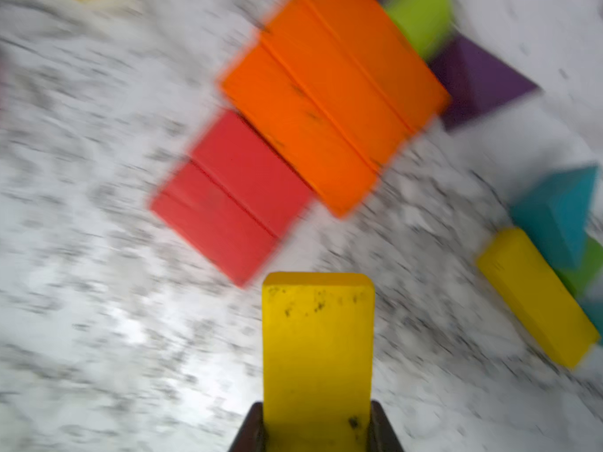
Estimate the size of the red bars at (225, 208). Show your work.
Real size ~ 5.8 cm
Endpoints: (192, 246), (275, 153)
Size in the image = sqrt((275 - 192)**2 + (246 - 153)**2) = 125 px
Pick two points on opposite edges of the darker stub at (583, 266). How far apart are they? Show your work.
Real size ~ 3.5 cm
Endpoints: (565, 287), (601, 246)
Size in the image = sqrt((601 - 565)**2 + (287 - 246)**2) = 55 px
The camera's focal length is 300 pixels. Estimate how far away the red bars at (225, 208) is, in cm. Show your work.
Depth = focal length * real size / size in the image = 300 * 5.8 / 125 = 13.9 cm
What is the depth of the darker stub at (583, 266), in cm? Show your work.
Depth = focal length * real size / size in the image = 300 * 3.5 / 55 = 19.1 cm
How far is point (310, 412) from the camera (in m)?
0.079
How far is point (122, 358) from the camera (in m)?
0.155
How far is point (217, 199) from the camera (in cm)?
14.4
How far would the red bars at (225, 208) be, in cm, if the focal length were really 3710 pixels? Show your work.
Depth = focal length * real size / size in the image = 3710 * 5.8 / 125 = 172.1 cm
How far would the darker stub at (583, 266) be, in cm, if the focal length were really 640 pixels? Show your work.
Depth = focal length * real size / size in the image = 640 * 3.5 / 55 = 40.7 cm
